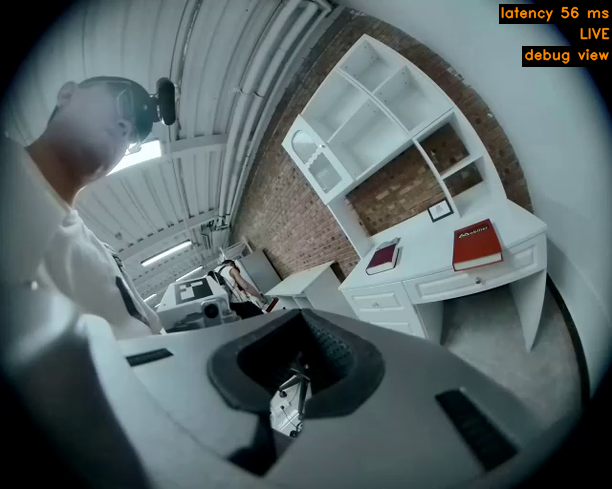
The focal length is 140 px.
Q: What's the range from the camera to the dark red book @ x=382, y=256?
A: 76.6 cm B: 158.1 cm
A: A
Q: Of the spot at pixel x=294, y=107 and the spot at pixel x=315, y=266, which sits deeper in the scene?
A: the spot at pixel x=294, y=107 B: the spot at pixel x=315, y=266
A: B
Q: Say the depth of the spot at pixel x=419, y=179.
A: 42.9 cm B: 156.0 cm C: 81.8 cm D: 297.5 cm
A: C
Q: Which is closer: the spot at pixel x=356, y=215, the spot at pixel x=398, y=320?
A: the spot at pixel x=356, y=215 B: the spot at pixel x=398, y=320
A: B
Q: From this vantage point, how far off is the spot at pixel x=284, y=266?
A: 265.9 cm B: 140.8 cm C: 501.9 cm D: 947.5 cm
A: A
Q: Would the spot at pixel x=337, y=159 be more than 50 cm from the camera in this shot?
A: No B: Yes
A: B
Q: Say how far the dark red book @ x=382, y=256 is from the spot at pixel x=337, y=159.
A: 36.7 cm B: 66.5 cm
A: B
